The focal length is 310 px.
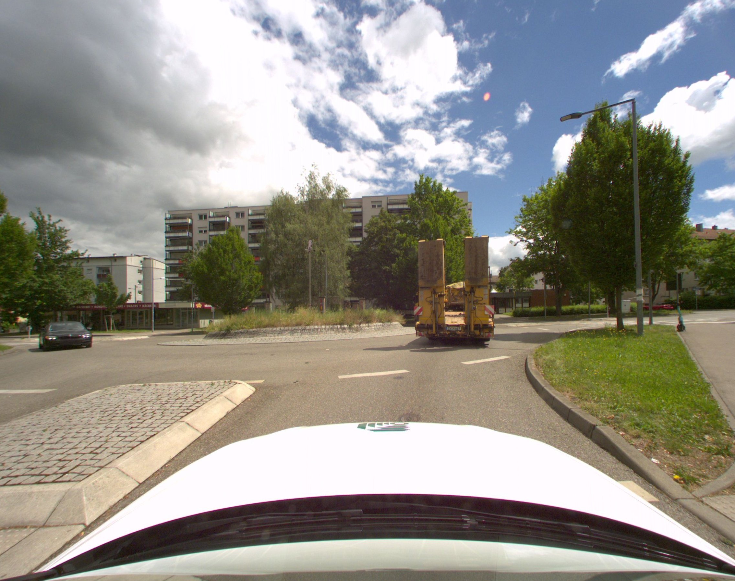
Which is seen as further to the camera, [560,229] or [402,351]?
[560,229]

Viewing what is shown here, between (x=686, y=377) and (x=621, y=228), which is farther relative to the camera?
(x=621, y=228)

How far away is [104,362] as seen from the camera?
31.9ft

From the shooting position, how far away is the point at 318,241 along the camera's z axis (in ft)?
127

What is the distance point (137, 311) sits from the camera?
44468mm

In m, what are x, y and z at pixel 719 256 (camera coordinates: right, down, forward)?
(50.89, -4.89, 43.90)

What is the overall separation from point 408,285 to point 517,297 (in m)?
24.0

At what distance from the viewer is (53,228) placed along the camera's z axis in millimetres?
39238

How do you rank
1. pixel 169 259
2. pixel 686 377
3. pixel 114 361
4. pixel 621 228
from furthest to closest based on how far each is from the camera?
pixel 169 259
pixel 621 228
pixel 114 361
pixel 686 377

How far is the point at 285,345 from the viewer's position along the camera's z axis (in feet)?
36.9

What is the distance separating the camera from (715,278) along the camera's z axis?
149ft

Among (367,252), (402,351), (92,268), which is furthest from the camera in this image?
(92,268)

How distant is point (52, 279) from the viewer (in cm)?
3790

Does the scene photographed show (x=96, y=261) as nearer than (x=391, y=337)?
No

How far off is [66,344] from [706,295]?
80071mm

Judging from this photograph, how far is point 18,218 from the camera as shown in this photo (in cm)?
1487

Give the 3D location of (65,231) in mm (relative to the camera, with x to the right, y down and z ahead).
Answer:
(-38732, -7356, 42172)

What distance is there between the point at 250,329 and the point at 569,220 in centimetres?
1532

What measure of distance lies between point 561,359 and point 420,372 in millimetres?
3009

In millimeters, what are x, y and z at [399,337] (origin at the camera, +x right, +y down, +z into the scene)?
(1355, 1930, 12989)

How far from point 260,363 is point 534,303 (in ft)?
155

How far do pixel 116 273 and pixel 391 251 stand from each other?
7952 cm

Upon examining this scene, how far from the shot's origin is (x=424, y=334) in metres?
10.5
